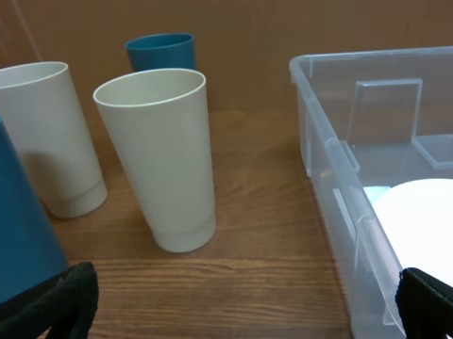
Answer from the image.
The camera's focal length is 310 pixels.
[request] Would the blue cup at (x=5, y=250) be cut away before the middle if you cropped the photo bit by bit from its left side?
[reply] yes
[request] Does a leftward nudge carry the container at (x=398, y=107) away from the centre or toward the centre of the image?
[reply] toward the centre
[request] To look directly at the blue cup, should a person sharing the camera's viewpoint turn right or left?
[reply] left
